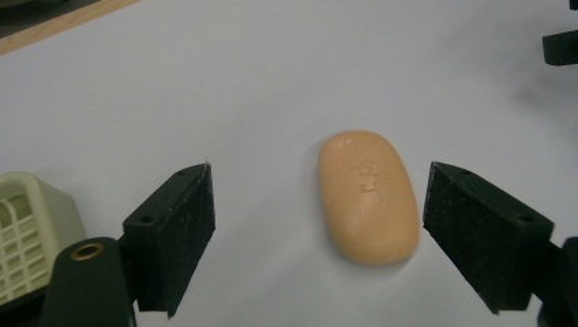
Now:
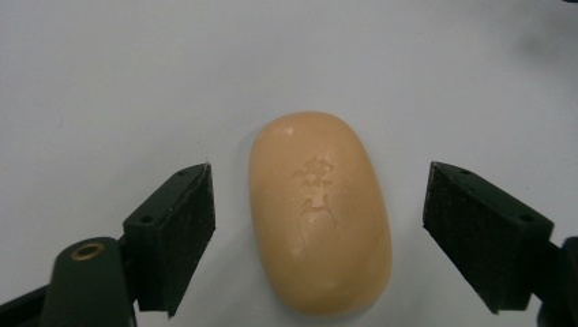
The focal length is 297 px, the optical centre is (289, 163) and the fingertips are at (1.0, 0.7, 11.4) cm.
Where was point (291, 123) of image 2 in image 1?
[347, 136]
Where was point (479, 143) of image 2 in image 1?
[485, 161]
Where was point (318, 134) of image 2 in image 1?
[367, 144]
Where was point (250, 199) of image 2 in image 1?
[318, 184]
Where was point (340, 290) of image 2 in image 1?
[383, 248]
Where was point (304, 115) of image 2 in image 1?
[357, 131]
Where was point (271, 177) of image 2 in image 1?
[336, 170]
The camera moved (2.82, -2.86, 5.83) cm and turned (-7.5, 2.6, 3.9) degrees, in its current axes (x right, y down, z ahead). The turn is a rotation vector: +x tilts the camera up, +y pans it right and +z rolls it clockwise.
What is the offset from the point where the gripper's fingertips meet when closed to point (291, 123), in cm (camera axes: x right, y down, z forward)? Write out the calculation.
In image 1: (347, 136)
Lens distortion: small
With the camera's turn undone = (347, 136) rotated by (7.5, -2.6, -3.9) degrees = (331, 93)
Disparity in x = 331 - 291 = 40 px
Pixels from centre = 331 - 289 = 42 px
Depth = (focal length * move right - pixels from centre * move ahead) / disparity = (297 * 2.82 - 42 * 5.83) / 40 = (837.54 - 244.86) / 40 = 592.68 / 40 = 14.8 cm
Right of the camera = (x - centre x) * depth / focal length = (291 - 289) * 14.8 / 297 = 0.1 cm
Down from the camera = (y - centre y) * depth / focal length = (123 - 163) * 14.8 / 297 = -2.0 cm
Offset = (right, down, depth) - fingertips = (0.1, -2.0, 14.8) - (1.0, 0.7, 11.4) = (-0.9, -2.7, 3.4) cm
Would the fingertips close on that exact spot? no
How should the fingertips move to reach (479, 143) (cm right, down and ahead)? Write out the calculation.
In image 1: (485, 161)
Lens distortion: small
With the camera's turn undone = (485, 161) rotated by (7.5, -2.6, -3.9) degrees = (467, 110)
Disparity in y = 110 - 143 = -33 px
Pixels from centre = 110 - 163 = -53 px
Depth = (focal length * move down - pixels from centre * move ahead) / disparity = (297 * (-2.86) - (-53) * 5.83) / (-33) = (-849.42 - (-308.99)) / (-33) = -540.43 / (-33) = 16.4 cm
Right of the camera = (x - centre x) * depth / focal length = (479 - 289) * 16.4 / 297 = 10.5 cm
Down from the camera = (y - centre y) * depth / focal length = (143 - 163) * 16.4 / 297 = -1.1 cm
Offset = (right, down, depth) - fingertips = (10.5, -1.1, 16.4) - (1.0, 0.7, 11.4) = (9.5, -1.8, 5.0) cm
Would the fingertips close on that exact spot? no
